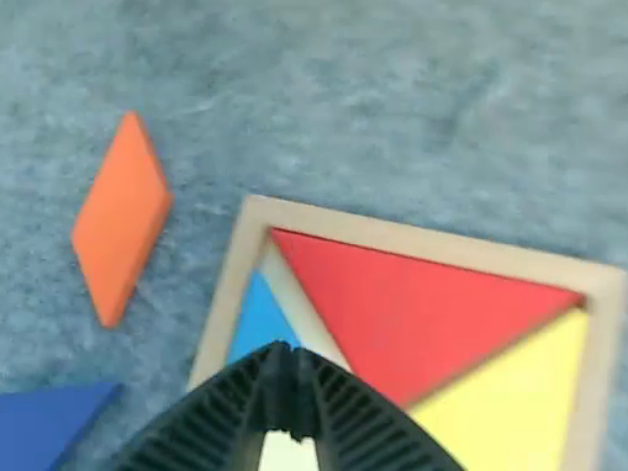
depth of the red triangle at (x=410, y=306)	6.6 in
the square wooden tray at (x=227, y=287) distance from lens	7.0 in
dist the light blue triangle at (x=259, y=322) to the square wooden tray at (x=227, y=287)	0.6 in
the point at (x=106, y=239) camera depth	7.4 in
Euclidean the yellow triangle at (x=515, y=414)–the point at (x=106, y=239)	5.5 in
distance from camera to the yellow triangle at (x=515, y=414)	6.1 in
